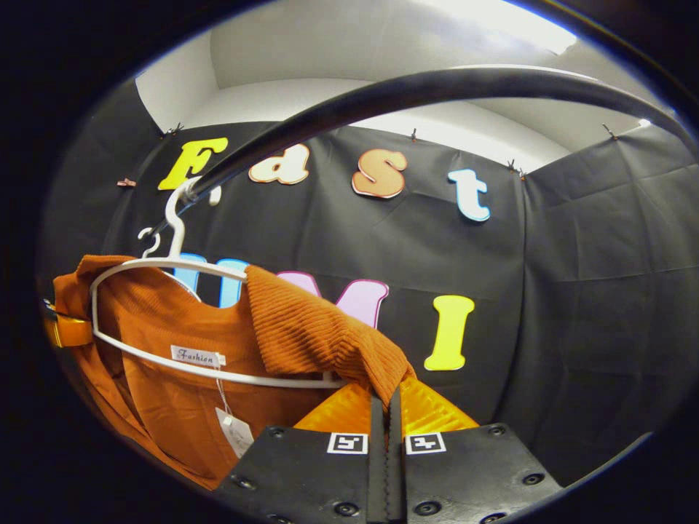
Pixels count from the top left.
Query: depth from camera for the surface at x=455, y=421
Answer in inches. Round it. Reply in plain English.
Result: Somewhere near 3 in.
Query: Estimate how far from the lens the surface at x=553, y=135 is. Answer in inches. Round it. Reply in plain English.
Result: Maybe 56 in.
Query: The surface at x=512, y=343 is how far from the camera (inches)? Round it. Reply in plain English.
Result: I'd estimate 27 in.
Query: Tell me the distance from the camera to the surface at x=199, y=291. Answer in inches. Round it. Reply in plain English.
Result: It's roughly 26 in from the lens.
